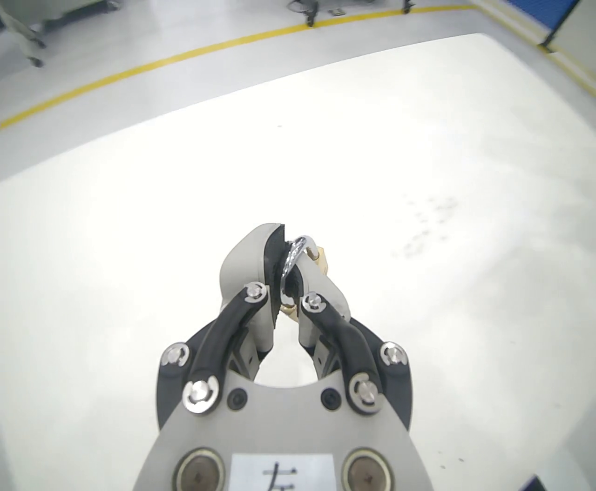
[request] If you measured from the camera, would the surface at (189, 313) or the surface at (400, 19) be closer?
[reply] surface at (189, 313)
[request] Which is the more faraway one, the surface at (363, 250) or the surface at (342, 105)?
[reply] surface at (342, 105)
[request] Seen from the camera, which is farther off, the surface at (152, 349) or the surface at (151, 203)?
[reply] surface at (151, 203)
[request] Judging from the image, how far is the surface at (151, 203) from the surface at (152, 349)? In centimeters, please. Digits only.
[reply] 16.3
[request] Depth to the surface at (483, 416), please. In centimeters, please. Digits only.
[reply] 20.3
